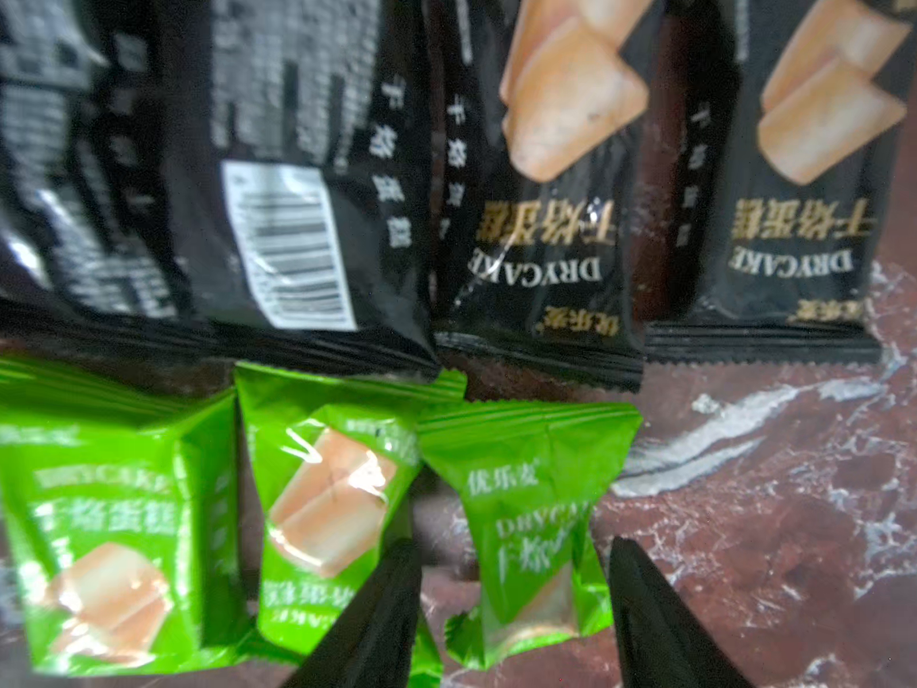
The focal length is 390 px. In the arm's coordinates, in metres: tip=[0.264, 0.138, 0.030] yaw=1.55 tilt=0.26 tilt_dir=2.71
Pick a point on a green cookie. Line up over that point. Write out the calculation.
Green cookie: pixel (526, 476)
Going straight down, the gripper lands at: (515, 558)
Offset right in the image ≈ 0.001 m
Offset up in the image ≈ 0.025 m
Image right, in the arm's axes = (cos(yaw), sin(yaw)) = (cos(1.55), sin(1.55)) = (0.021, 1.000)
Image up, in the arm's axes = (-sin(yaw), cos(yaw)) = (-1.000, 0.021)
Move = offset right × image right + offset up × image up = 0.001 × (0.021, 1.000) + 0.025 × (-1.000, 0.021) = (-0.025, 0.002) m
New position = tip + move = (0.264, 0.138) + (-0.025, 0.002) = (0.239, 0.140) m
Distance to move = √((-0.025)² + 0.002²) = 0.025 m
Lined up to begin with (within 0.02 m)? 0.025 ≥ 0.02, so no
